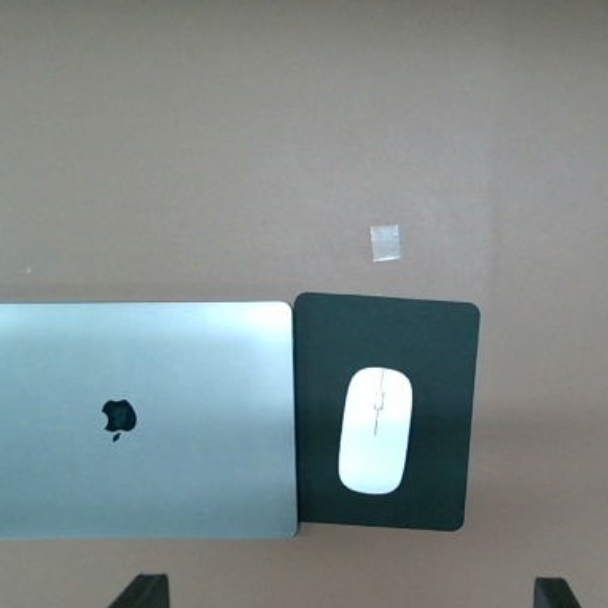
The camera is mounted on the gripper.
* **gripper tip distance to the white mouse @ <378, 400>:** 369 millimetres
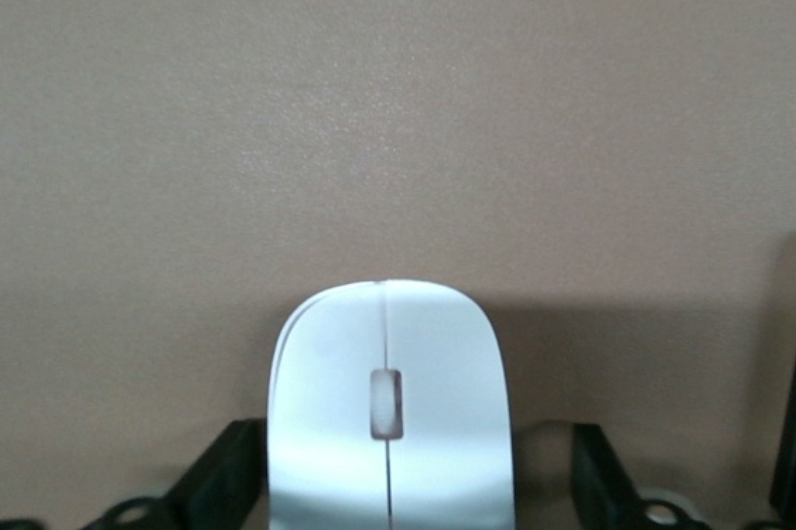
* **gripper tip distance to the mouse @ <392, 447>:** 37 millimetres
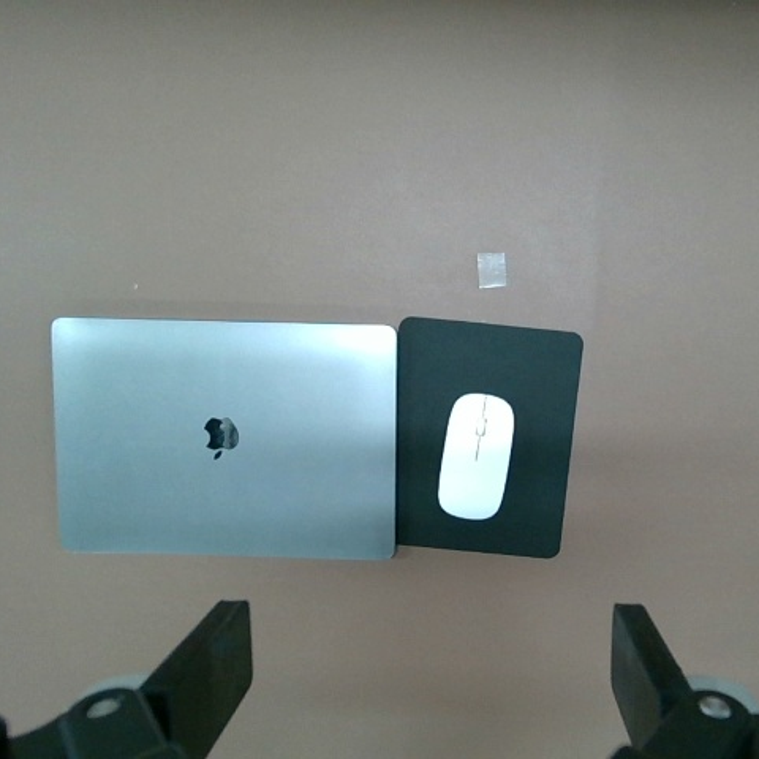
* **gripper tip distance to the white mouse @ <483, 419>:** 371 millimetres
